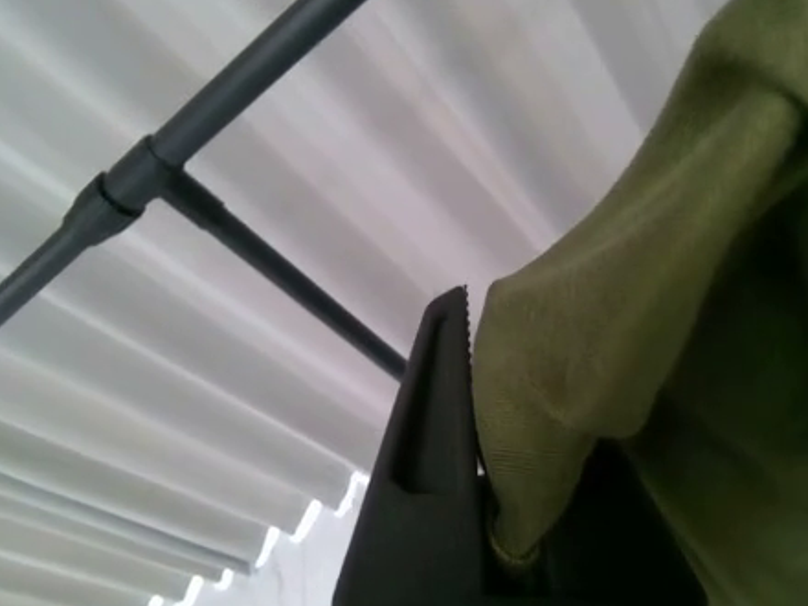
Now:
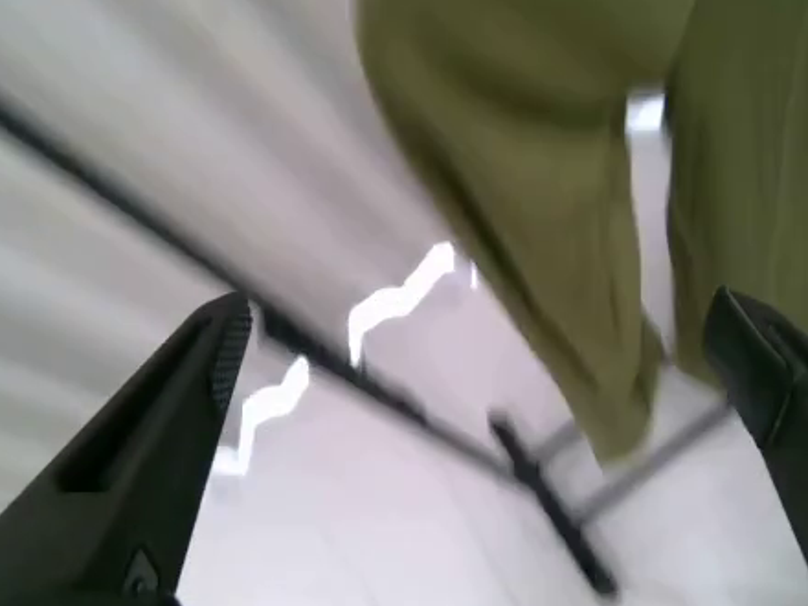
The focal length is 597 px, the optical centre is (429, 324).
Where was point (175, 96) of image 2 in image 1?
[382, 165]
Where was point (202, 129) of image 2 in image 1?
[401, 194]
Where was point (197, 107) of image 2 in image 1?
[399, 175]
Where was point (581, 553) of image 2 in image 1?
out of view
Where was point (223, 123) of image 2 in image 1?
[419, 190]
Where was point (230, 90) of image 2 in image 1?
[430, 161]
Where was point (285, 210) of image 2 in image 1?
[463, 268]
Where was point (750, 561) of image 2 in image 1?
out of view
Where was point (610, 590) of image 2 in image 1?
out of view
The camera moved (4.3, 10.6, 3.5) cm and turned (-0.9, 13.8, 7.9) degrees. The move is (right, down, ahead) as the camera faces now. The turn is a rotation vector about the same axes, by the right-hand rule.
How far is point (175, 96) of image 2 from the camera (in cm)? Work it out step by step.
Match in image 1: (382, 165)
Lens distortion: small
Without the rotation = (382, 165) rotated by (0.9, -13.8, -7.9) degrees = (207, 165)
Disparity in y = 165 - 96 = 69 px
Pixels from centre = 165 - 324 = -159 px
Depth = (focal length · move down - pixels from centre · move ahead) / disparity = (597 · 10.6 - (-159) · 3.5) / 69 = (6328.2 - (-556.5)) / 69 = 6884.7 / 69 = 99.8 cm
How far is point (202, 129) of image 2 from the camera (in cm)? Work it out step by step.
Match in image 1: (401, 194)
Lens distortion: small
Without the rotation = (401, 194) rotated by (0.9, -13.8, -7.9) degrees = (233, 194)
Disparity in y = 194 - 129 = 65 px
Pixels from centre = 194 - 324 = -130 px
Depth = (focal length · move down - pixels from centre · move ahead) / disparity = (597 · 10.6 - (-130) · 3.5) / 65 = (6328.2 - (-455)) / 65 = 6783.2 / 65 = 104.4 cm
